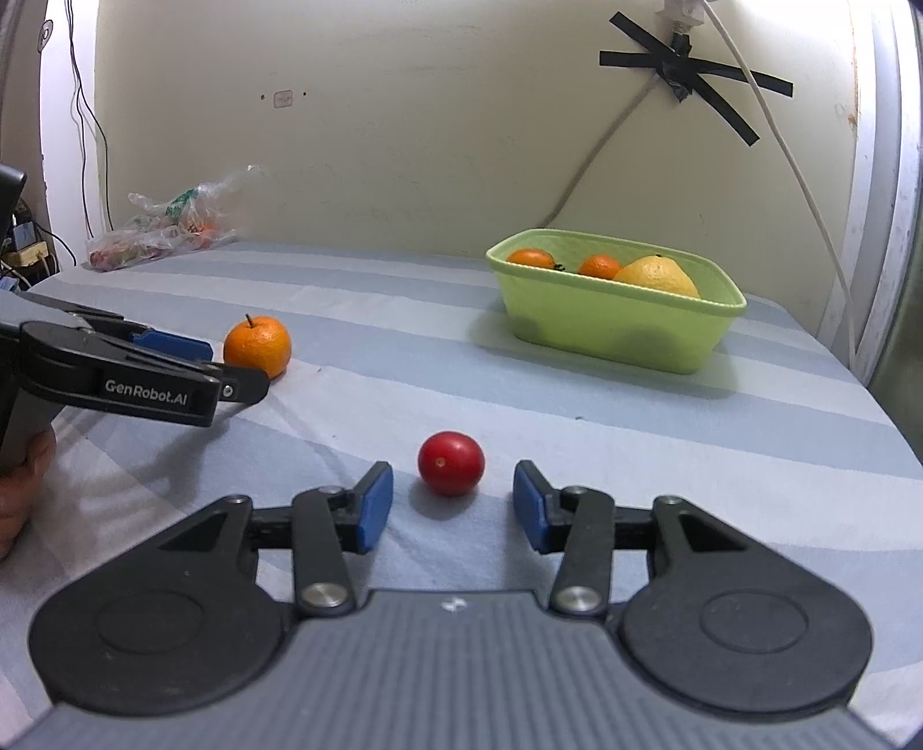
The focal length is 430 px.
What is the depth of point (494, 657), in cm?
4.2
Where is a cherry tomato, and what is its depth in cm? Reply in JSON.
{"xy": [450, 459], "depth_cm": 15.1}
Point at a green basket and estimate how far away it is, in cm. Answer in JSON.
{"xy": [604, 318], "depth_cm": 24.3}
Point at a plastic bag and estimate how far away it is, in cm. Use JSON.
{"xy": [194, 222], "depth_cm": 55.8}
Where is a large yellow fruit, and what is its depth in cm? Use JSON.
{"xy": [655, 272], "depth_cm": 24.1}
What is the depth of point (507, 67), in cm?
39.8
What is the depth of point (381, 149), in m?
0.489
